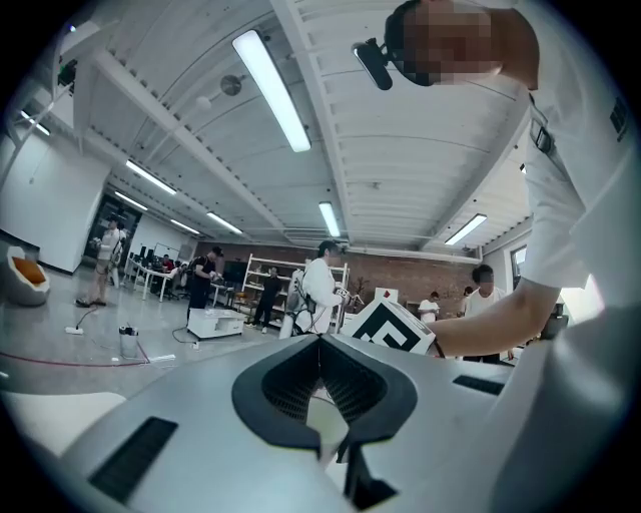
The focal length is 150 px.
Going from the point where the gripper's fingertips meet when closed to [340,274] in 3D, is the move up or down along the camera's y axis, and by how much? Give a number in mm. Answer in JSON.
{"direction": "down", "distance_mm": 395}

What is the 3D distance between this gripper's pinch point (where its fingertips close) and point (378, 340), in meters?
0.065

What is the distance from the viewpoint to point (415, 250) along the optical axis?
13.129 ft

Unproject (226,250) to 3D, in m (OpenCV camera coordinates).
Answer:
(-3.471, -0.276, 5.113)

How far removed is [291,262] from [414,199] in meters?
3.581

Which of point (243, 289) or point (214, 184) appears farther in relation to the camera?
point (243, 289)

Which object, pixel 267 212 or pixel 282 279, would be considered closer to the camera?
pixel 267 212

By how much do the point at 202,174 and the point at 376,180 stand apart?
130.12 inches

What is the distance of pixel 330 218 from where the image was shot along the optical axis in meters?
2.826

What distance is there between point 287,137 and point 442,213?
9.864 feet

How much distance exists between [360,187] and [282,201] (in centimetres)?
169.4

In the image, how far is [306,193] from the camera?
279.5 centimetres

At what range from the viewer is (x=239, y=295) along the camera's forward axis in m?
4.334

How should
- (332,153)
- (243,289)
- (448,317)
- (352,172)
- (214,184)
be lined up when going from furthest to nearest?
(243,289), (448,317), (214,184), (352,172), (332,153)

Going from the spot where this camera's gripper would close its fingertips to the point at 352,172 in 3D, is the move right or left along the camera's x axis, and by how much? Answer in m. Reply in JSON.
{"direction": "right", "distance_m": 0.474}

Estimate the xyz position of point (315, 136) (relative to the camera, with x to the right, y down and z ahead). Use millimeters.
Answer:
(-53, -1520, 1591)

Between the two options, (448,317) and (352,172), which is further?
(448,317)

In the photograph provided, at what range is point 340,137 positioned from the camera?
5.111 ft

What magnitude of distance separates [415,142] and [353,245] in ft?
10.580

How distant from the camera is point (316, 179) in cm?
238.5

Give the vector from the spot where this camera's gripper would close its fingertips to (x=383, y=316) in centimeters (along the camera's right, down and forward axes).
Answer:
(5.7, 0.6, 3.4)

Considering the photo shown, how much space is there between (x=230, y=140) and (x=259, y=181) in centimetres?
94.9

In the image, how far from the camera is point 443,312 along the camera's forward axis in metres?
3.421

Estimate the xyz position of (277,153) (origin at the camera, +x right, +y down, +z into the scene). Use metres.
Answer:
(-0.622, -1.540, 1.926)

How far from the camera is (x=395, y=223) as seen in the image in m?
3.262

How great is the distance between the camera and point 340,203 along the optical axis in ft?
9.658

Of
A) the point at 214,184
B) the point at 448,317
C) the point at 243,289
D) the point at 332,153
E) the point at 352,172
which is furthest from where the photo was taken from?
the point at 243,289
